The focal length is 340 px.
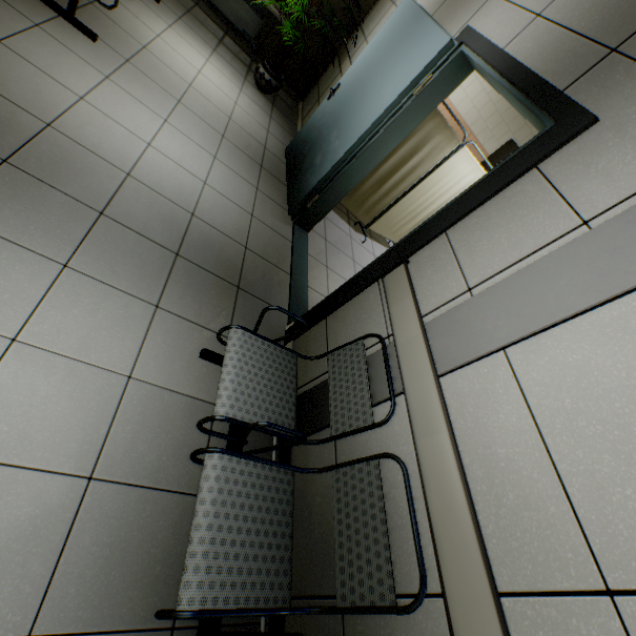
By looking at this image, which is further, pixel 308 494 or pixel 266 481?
pixel 308 494

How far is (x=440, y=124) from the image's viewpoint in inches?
154

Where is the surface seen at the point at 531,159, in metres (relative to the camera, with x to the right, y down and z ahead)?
(1.02, -0.76, 1.63)

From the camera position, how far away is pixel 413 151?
413cm

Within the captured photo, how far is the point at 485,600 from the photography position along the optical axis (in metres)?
1.00

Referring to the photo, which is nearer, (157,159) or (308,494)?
(308,494)

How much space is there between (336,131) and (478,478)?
136 inches

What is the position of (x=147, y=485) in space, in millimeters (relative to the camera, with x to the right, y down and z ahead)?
(-801, 787, 1561)

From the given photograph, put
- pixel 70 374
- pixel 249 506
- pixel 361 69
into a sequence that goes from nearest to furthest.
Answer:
pixel 249 506 → pixel 70 374 → pixel 361 69

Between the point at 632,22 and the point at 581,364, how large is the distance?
1.66 meters

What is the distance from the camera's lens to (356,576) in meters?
1.28

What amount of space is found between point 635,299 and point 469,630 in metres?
1.16

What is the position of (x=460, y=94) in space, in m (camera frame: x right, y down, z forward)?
(2.54, -3.97, 6.07)

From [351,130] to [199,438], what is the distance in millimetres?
3050

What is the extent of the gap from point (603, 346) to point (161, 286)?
2.24 meters

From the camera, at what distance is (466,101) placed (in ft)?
20.2

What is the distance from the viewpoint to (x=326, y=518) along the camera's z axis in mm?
1649

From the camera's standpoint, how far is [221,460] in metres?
1.38

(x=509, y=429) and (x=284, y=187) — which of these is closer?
(x=509, y=429)

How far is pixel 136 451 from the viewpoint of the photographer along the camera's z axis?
5.25 ft

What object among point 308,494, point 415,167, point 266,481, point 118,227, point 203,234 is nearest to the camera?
point 266,481

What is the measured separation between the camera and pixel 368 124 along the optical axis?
3102 millimetres

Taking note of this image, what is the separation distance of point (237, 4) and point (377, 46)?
2.95 m
